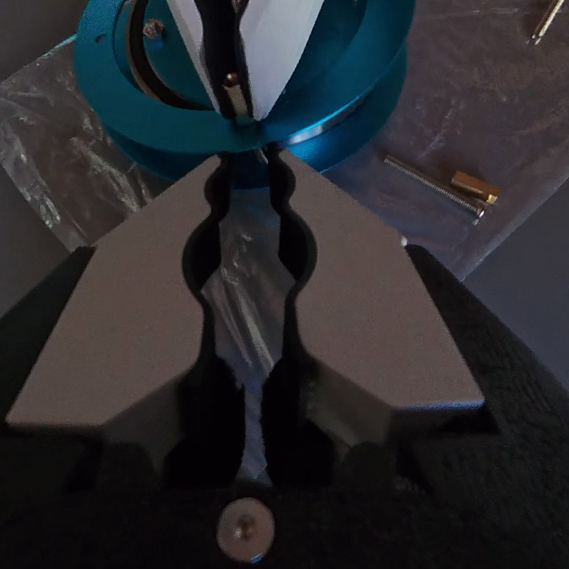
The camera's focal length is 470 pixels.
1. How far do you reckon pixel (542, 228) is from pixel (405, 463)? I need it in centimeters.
approx. 12.6 cm
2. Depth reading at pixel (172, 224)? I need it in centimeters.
approx. 9.9 cm
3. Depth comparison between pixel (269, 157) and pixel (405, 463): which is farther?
pixel (269, 157)
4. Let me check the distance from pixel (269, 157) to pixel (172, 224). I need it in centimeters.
approx. 4.4 cm
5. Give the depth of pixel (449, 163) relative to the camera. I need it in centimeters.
approx. 16.8 cm
